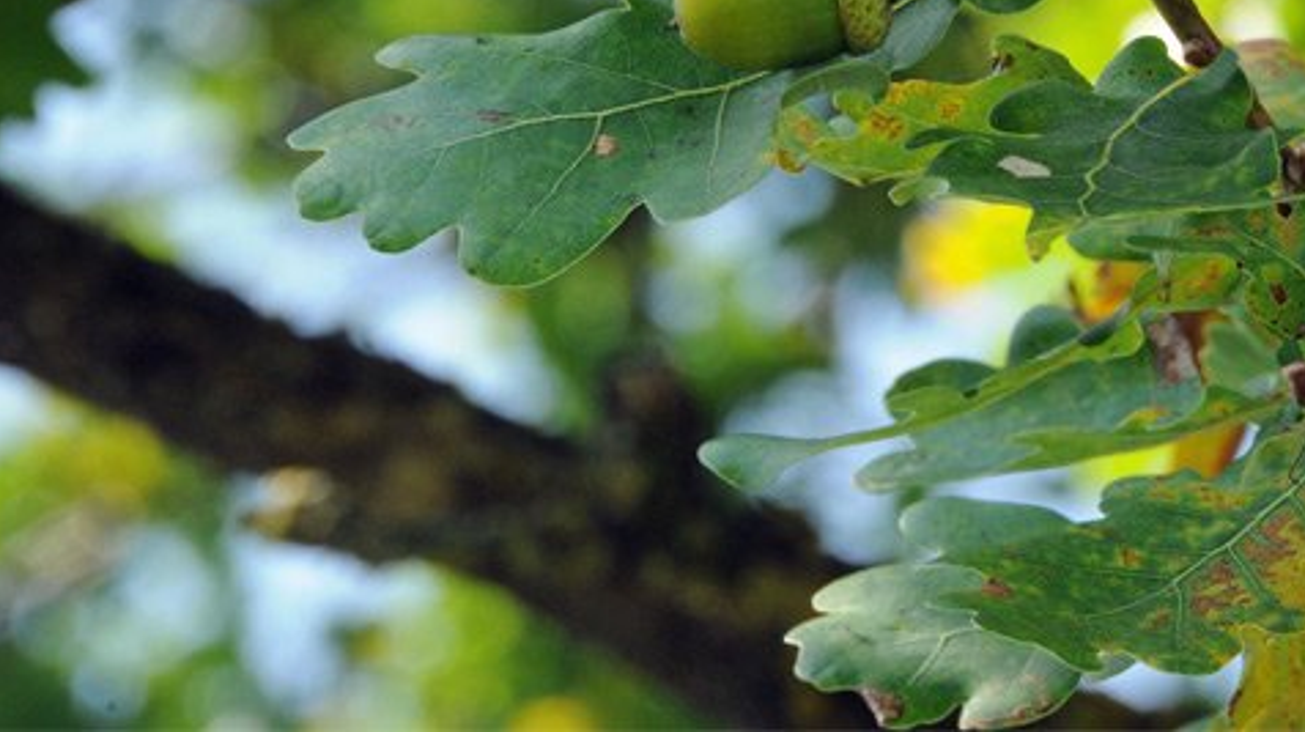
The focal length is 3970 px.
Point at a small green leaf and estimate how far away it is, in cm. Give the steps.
Location: (1002, 412)
Endpoints: (705, 461), (1232, 396)
Apparent span = √((1232 - 705)² + (461 - 396)²) = 531 px
True span ≈ 7.6 cm
Distance from the camera = focal length × true span / apparent span = 3970 × 7.6 / 531 = 56.8 cm
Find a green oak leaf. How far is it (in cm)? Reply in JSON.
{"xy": [568, 132], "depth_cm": 51.8}
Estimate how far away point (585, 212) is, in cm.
51.1
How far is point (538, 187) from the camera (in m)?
0.513
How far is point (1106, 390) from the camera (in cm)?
58.0
